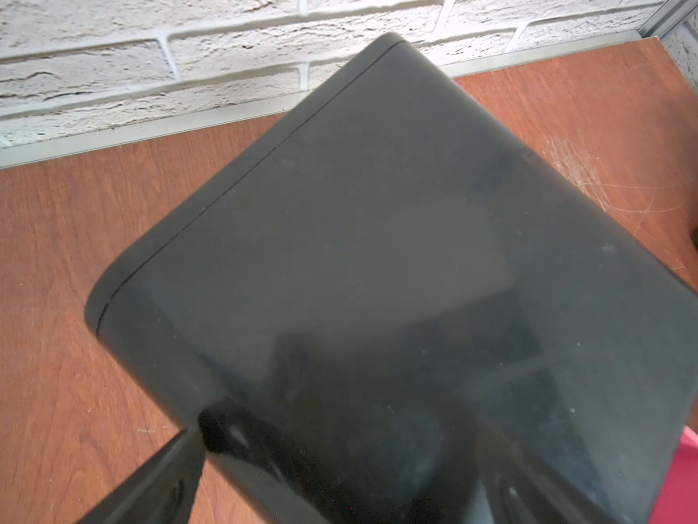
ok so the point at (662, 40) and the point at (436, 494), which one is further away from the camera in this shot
point at (662, 40)
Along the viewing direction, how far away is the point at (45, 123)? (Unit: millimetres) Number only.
299
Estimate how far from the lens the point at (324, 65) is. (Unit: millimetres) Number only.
354
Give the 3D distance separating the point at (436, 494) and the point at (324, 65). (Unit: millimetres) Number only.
394
